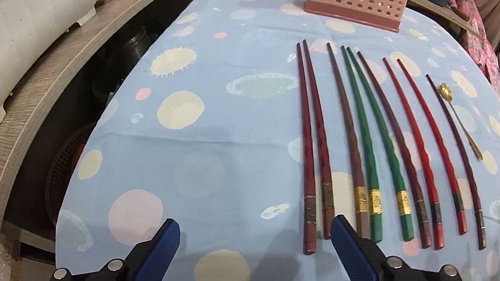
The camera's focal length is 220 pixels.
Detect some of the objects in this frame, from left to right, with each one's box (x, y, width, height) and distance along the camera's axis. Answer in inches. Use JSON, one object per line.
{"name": "stainless steel pot", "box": [106, 25, 47, 55], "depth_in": 16.6}
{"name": "brown wooden chopstick", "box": [296, 43, 21, 212], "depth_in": 5.4}
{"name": "brown wooden chopstick", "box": [303, 40, 31, 199], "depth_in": 5.6}
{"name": "brown wooden chopstick", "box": [327, 43, 44, 196], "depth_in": 5.5}
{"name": "green chopstick", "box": [342, 46, 41, 197], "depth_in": 5.5}
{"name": "green chopstick", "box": [344, 47, 70, 195], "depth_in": 5.4}

